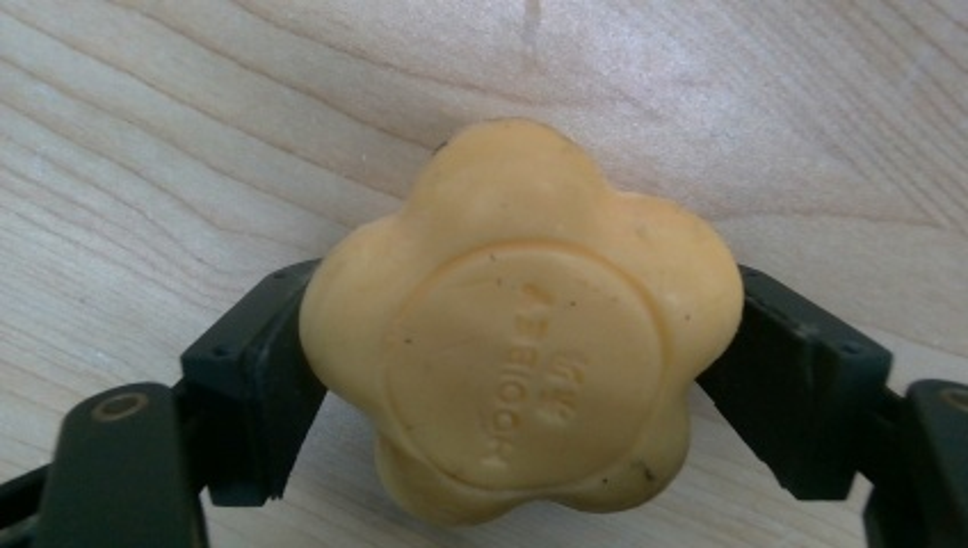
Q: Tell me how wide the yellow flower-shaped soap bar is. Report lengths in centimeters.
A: 5.3 cm wide.
